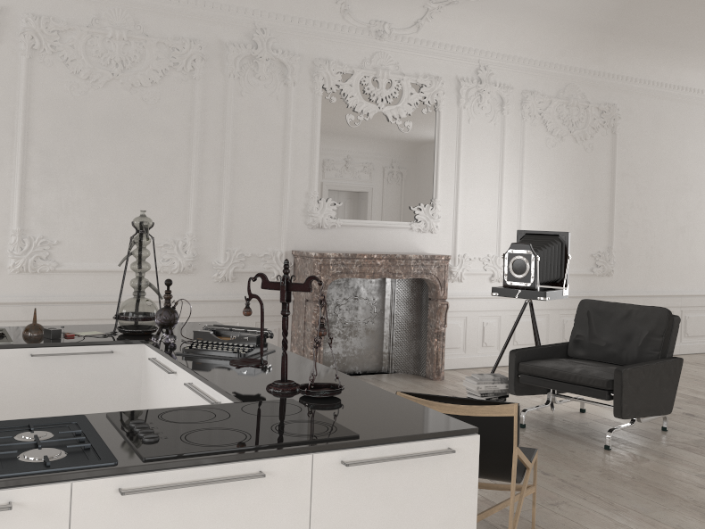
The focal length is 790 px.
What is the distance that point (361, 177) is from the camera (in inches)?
310

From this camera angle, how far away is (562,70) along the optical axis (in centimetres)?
896

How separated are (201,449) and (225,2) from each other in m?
5.75

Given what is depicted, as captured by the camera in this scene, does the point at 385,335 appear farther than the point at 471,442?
Yes

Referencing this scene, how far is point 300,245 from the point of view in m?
7.61

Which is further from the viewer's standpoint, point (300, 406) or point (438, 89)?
point (438, 89)

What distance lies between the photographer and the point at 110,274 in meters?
6.81

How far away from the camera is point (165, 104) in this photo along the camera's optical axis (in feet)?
22.7

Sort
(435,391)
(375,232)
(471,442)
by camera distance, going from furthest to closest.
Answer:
(375,232) → (435,391) → (471,442)

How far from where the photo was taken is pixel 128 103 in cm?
678

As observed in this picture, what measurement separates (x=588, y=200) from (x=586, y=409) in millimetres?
3289

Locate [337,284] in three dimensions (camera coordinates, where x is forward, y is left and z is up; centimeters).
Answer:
(794, 15, -19)

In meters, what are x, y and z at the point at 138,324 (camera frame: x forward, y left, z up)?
(4.15, 1.10, -0.31)

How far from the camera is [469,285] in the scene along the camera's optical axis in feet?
28.1

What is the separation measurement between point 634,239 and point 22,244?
22.8ft

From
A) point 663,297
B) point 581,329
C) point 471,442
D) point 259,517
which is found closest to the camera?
point 259,517

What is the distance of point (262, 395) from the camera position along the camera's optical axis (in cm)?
287

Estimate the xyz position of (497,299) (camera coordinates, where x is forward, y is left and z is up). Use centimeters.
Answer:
(872, -160, -38)

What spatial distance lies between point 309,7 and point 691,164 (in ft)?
18.5

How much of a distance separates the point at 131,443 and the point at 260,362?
36.3 inches

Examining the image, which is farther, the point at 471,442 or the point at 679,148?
the point at 679,148

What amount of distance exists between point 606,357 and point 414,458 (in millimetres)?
4341

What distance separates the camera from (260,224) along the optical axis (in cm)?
740
